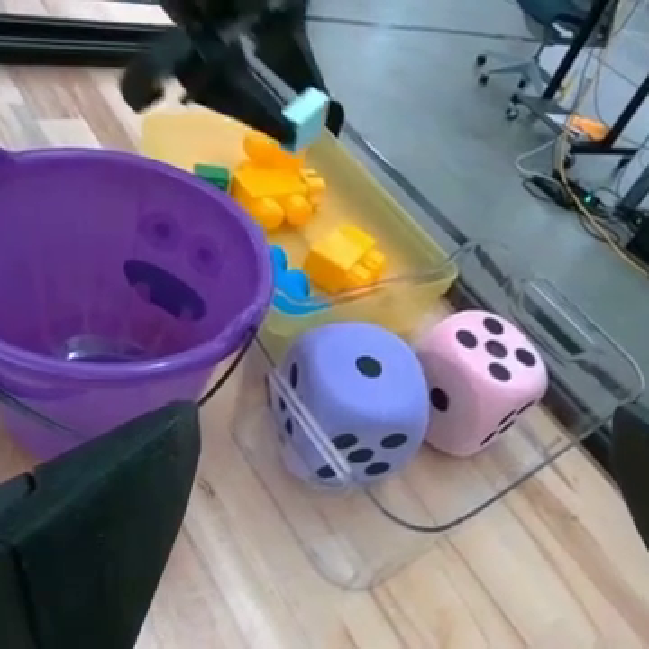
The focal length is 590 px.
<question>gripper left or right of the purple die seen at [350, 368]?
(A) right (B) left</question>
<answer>A</answer>
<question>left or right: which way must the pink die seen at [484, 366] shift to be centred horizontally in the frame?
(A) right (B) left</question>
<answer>B</answer>
